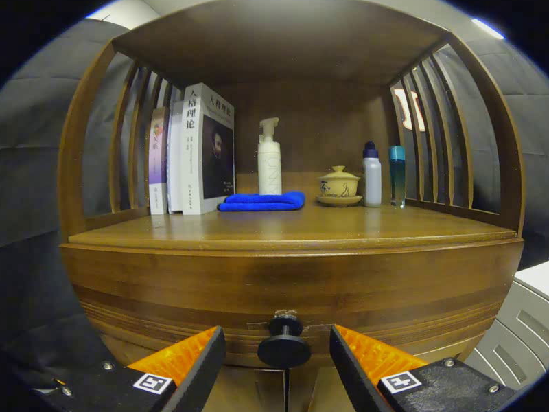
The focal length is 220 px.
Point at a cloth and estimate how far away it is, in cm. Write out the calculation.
Position in the image: (262, 201)
Edges: (220, 203), (304, 200)
Size in the image = √((304 − 220)² + (203 − 200)²) = 84 px
Actual size ≈ 13.6 cm
Distance from the camera = focal length × actual size / size in the image = 220 × 13.6 / 84 = 35.6 cm
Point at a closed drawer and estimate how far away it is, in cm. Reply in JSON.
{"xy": [291, 284], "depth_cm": 16.4}
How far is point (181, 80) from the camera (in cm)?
37.5
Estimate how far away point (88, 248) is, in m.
0.178
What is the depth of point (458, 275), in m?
0.154
